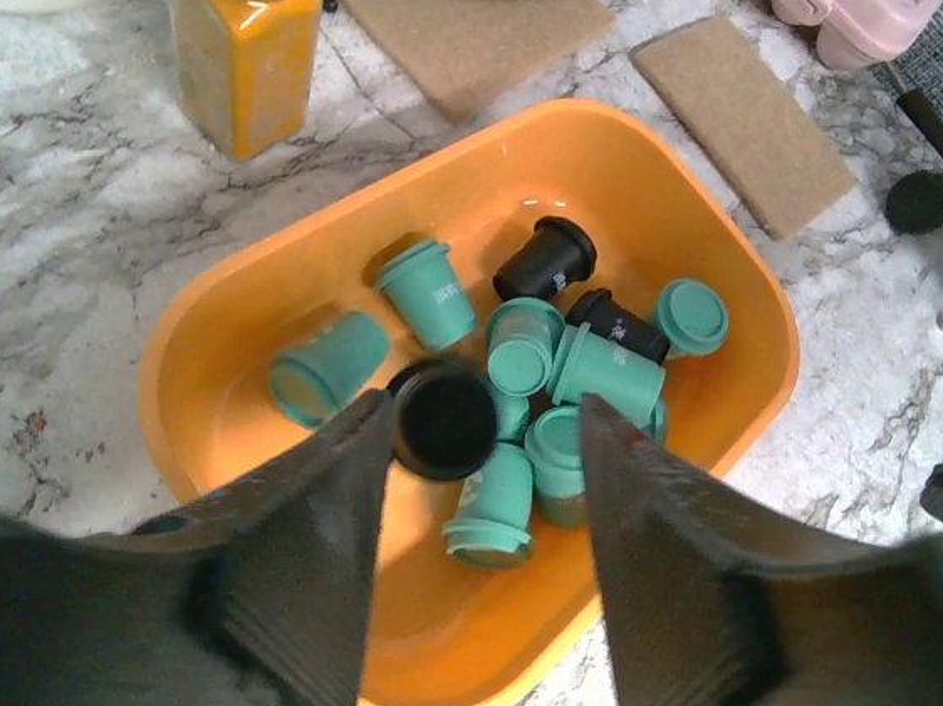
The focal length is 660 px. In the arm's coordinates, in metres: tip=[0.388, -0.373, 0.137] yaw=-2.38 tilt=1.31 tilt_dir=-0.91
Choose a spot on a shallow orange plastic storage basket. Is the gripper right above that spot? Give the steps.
Shallow orange plastic storage basket: pixel (463, 638)
Spot straight below the gripper: (361, 496)
Error right in the image ~ 0.039 m
Error up in the image ~ -0.052 m
Image right, in the arm's axes = (cos(yaw), sin(yaw)) = (cos(-2.38), sin(-2.38)) = (-0.724, -0.690)
Image up, in the arm's axes = (-sin(yaw), cos(yaw)) = (0.690, -0.724)
Move = error right * image right + error up * image up = 0.039 * (-0.724, -0.690) + (-0.052) * (0.690, -0.724) = (-0.064, 0.011) m
Target = tip + move = (0.388, -0.373) + (-0.064, 0.011) = (0.324, -0.362) m
Distance to move = sqrt((-0.064)**2 + 0.011**2) = 0.065 m
Lined up (within 0.02 m)? 0.065 >= 0.02, so no
